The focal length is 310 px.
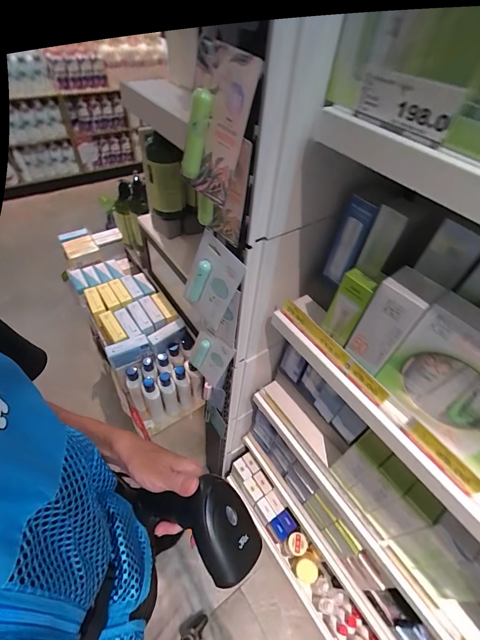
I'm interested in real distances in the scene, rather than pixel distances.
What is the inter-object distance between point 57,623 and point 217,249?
1.318 feet

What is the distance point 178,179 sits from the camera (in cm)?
65.3

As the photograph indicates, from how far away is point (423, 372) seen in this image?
0.37 m

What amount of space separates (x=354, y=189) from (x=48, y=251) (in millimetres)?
2045

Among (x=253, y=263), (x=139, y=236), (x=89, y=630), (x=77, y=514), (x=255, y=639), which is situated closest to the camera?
(x=77, y=514)

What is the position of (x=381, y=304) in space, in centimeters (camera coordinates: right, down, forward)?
(16.6, -1.9, 35.8)

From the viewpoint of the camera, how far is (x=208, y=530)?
298mm

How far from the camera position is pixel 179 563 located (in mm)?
1139

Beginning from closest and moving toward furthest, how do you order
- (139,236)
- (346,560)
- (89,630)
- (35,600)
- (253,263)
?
(35,600), (89,630), (253,263), (346,560), (139,236)

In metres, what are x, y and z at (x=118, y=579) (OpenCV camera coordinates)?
(-0.147, 0.312, 0.368)

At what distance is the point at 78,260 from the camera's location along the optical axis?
3.364 ft

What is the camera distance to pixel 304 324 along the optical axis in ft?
1.62

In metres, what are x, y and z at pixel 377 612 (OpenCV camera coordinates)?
(0.321, 0.685, 0.717)

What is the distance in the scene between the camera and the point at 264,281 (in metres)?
0.57

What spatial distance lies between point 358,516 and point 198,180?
658mm

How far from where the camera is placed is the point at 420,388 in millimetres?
389

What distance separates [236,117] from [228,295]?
0.22 meters

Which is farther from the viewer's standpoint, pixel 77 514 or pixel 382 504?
pixel 382 504

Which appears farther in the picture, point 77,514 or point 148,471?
point 148,471

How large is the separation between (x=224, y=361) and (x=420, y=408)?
32.0cm

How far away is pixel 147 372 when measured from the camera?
812 mm

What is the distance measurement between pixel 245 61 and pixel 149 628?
58.89 inches
